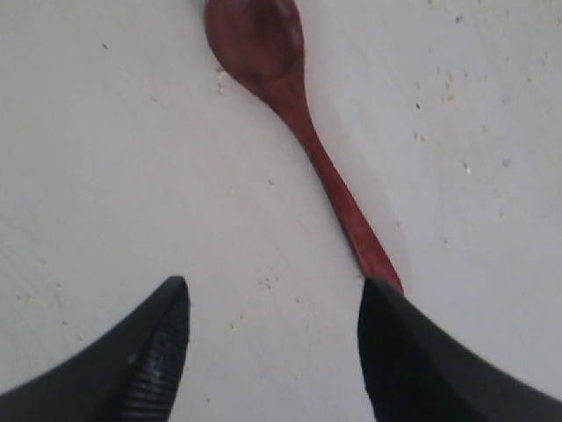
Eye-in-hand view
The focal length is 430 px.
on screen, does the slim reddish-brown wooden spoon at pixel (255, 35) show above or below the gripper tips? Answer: The slim reddish-brown wooden spoon at pixel (255, 35) appears above the gripper tips in the picture.
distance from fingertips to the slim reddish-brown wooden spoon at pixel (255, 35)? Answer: The fingertips are 12.9 cm from the slim reddish-brown wooden spoon at pixel (255, 35).
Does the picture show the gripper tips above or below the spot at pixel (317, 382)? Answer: In the picture, the gripper tips are above the spot at pixel (317, 382).
